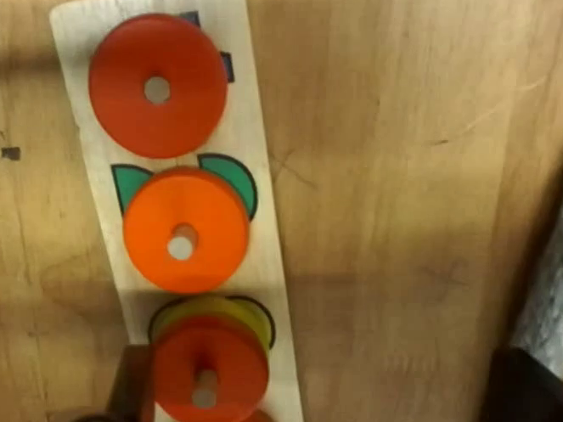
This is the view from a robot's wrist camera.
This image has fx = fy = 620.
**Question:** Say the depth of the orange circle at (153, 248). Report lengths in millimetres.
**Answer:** Maybe 178 millimetres.

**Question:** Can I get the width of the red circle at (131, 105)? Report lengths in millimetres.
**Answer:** Best guess: 36 millimetres.

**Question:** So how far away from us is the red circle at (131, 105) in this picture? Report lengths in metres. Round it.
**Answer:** 0.16 metres from the camera.

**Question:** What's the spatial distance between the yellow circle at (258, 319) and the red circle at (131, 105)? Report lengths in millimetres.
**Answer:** 75 millimetres

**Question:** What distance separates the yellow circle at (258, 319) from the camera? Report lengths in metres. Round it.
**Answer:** Somewhere near 0.19 metres.

